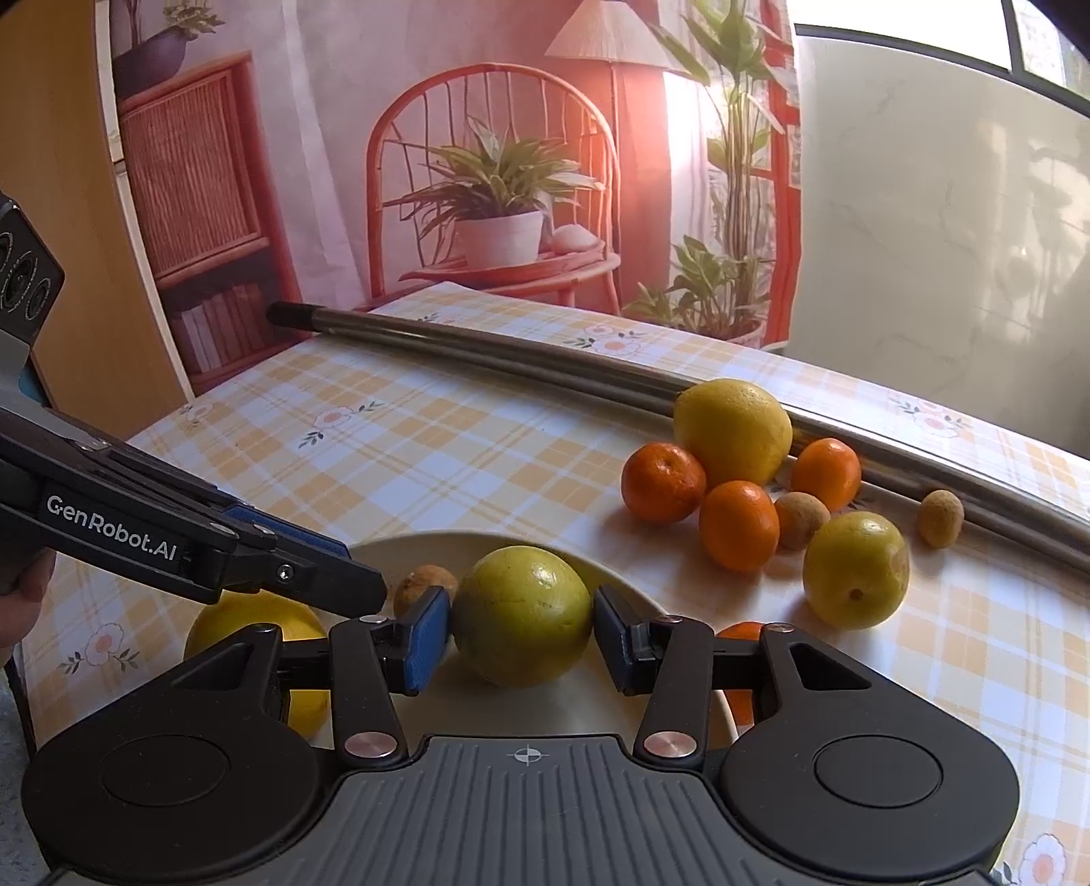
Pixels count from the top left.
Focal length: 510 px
Would pushing the brown fruit at (940,518) to the left, as seen from the camera, move it toward the green-yellow fruit at (520,613)?
Yes
If the brown fruit at (940,518) were perfectly sharp in this shot, would any blur on the green-yellow fruit at (520,613) come from it being in front of the focus or behind the focus?
In front of the focus
Which half of the photo should I crop off to keep the yellow lemon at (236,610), left or right?
Right
The yellow lemon would vanish from the frame earliest under a pan in which direction, left or right?
Right
Suppose the brown fruit at (940,518) and the green-yellow fruit at (520,613) swapped spots. In the image, which side of the brown fruit at (940,518) would the green-yellow fruit at (520,613) then be on: left or right?
Right
If this were one lens of a stereo pair, which would show the smaller disparity between left and right images: the green-yellow fruit at (520,613) or the brown fruit at (940,518)?
The brown fruit
